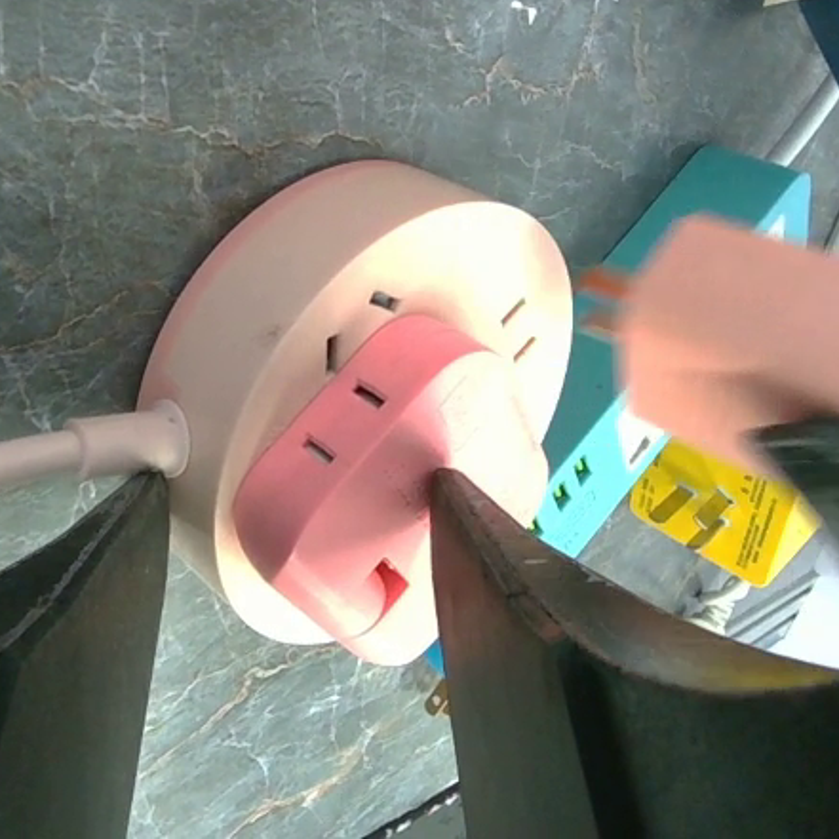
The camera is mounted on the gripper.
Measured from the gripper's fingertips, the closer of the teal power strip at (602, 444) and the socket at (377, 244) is the socket.
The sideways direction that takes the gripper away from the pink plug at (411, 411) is left.
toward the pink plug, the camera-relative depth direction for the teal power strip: closer
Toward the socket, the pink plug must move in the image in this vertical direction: up.
